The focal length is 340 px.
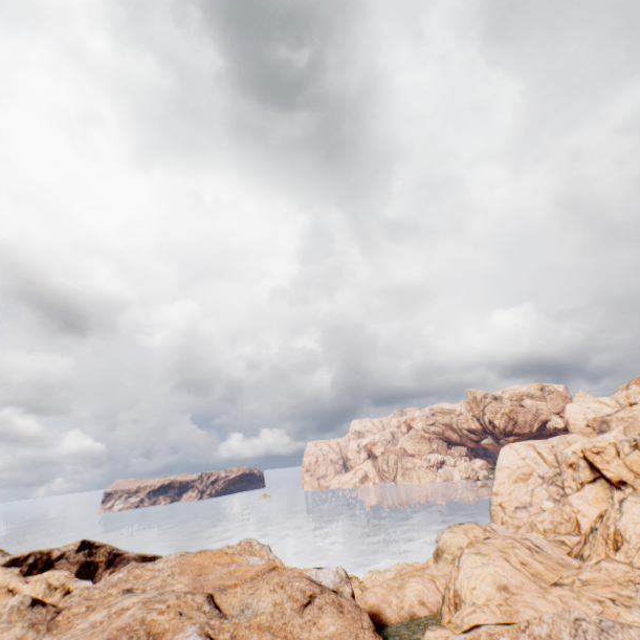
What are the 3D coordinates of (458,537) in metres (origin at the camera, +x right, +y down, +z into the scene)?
(20.59, 32.47, 49.65)

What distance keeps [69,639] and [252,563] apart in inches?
749

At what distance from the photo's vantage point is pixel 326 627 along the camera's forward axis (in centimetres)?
2659

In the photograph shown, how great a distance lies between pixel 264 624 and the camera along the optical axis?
27581 mm

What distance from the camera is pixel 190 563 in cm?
4087

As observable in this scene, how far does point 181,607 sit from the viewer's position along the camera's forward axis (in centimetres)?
2740

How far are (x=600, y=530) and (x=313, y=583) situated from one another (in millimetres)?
27566

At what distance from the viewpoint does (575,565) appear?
102 ft

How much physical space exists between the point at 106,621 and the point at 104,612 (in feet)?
9.33

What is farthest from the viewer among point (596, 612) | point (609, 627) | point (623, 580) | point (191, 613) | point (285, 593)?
point (285, 593)

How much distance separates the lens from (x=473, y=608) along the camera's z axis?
852 inches

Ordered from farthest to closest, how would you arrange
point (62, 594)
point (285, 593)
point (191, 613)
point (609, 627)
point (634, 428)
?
point (634, 428)
point (62, 594)
point (285, 593)
point (191, 613)
point (609, 627)

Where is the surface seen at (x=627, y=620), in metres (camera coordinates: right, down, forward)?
(17.34, 16.95, 18.76)

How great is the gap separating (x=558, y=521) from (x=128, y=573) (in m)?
74.6

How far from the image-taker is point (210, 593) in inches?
1192

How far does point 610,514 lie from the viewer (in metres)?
32.0

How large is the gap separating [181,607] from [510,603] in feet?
81.6

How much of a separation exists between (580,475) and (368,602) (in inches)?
2240

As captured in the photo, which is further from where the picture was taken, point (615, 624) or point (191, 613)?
point (191, 613)

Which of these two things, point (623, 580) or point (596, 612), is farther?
point (623, 580)

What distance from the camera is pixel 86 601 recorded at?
124 feet

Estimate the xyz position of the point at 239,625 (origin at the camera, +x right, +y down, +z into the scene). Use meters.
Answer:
(-6.06, 23.09, 25.19)

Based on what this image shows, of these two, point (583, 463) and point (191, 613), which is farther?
point (583, 463)
